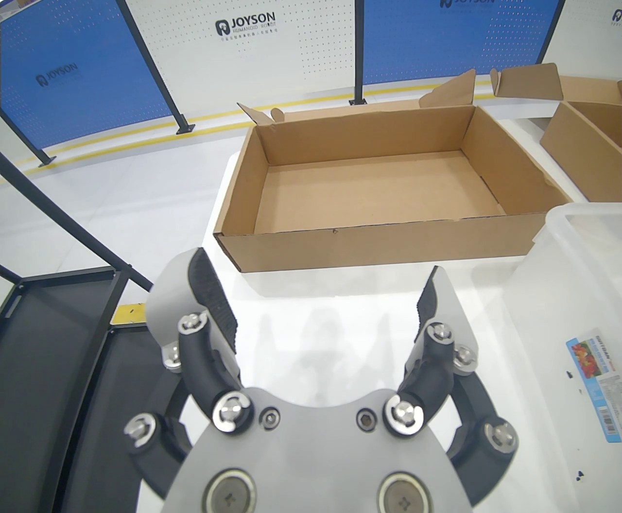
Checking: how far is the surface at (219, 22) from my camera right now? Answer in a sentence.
The distance from the camera to the surface at (219, 22) comes out to 1.38 metres.

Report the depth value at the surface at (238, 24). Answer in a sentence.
The z-distance from the camera to the surface at (238, 24) is 1.42 metres.

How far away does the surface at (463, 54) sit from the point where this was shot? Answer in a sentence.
Relative to the camera, the surface at (463, 54) sits at a depth of 1.65 metres.

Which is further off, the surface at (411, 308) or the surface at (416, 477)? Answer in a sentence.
Comparing how far the surface at (411, 308) and the surface at (416, 477) are from the camera, the farther is the surface at (411, 308).

